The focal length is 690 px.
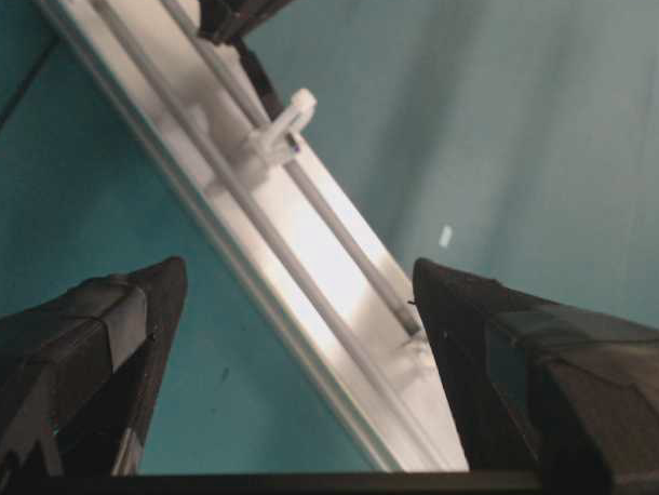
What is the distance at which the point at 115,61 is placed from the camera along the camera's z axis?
305 millimetres

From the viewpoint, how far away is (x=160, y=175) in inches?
12.81

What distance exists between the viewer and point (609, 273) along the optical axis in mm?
405

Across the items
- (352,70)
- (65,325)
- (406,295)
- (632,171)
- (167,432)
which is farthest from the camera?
(632,171)

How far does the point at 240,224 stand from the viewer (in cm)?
30.3

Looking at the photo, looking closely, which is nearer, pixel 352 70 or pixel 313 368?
pixel 313 368

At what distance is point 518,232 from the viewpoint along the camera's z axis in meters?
0.391

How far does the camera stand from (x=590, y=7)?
47.0cm

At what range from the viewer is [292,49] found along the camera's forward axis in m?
0.375

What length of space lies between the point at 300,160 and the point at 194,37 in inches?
3.02

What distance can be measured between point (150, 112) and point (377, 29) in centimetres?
15.9

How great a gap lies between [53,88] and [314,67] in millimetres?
136

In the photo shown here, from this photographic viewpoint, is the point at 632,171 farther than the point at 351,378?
Yes

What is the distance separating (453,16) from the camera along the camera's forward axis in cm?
42.4

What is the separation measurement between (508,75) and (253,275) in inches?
8.74

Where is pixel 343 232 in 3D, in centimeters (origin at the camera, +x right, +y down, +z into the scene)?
(0.6, -0.7, 32.0)

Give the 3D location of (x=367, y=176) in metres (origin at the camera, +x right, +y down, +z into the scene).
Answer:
(0.020, -0.038, 0.367)

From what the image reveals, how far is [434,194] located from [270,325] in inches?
4.83

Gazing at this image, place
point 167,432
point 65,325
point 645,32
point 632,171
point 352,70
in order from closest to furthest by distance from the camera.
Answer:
point 65,325, point 167,432, point 352,70, point 632,171, point 645,32

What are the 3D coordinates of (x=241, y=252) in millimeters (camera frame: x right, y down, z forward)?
(-39, 2, 302)

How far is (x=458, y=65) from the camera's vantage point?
0.413 metres

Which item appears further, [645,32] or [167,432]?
[645,32]

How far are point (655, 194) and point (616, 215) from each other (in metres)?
0.039
